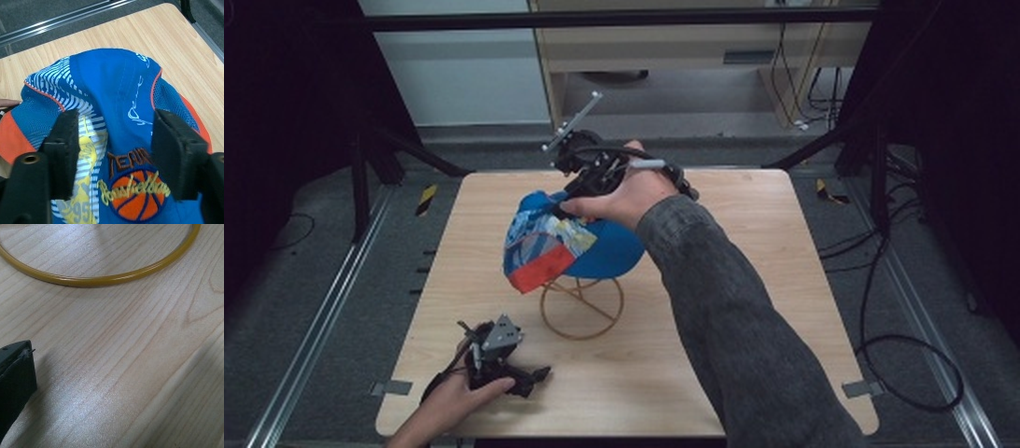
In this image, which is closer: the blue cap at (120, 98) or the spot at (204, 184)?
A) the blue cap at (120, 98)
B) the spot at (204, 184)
B
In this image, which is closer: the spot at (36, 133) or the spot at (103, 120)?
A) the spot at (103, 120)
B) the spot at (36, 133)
A
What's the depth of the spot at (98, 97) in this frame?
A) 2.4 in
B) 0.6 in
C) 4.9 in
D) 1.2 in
C
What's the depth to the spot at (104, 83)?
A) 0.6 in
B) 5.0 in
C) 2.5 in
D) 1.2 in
B
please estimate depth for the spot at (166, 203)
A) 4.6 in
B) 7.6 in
A
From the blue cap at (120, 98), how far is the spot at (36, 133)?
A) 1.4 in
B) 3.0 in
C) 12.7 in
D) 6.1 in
B
